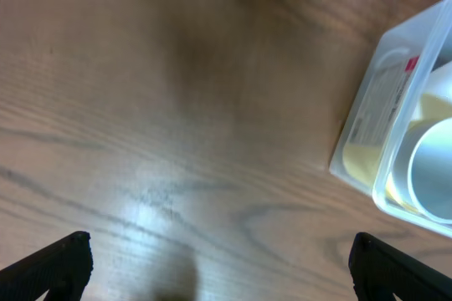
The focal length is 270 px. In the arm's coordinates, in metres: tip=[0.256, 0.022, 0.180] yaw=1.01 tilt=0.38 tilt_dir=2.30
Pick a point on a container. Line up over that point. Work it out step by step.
Container: pixel (439, 36)
Where the gripper would land: (194, 168)
Error right in the image ≈ 0.168 m
Error up in the image ≈ 0.110 m
Image right, in the arm's axes = (cos(yaw), sin(yaw)) = (cos(1.01), sin(1.01)) = (0.532, 0.847)
Image up, in the arm's axes = (-sin(yaw), cos(yaw)) = (-0.847, 0.532)
Move = error right * image right + error up * image up = 0.168 * (0.532, 0.847) + 0.110 * (-0.847, 0.532) = (-0.004, 0.201) m
New position = tip + move = (0.256, 0.022) + (-0.004, 0.201) = (0.252, 0.223) m
Distance to move = sqrt((-0.004)^2 + 0.201^2) = 0.201 m
Lined up to begin with (within 0.02 m)? 0.201 >= 0.02, so no
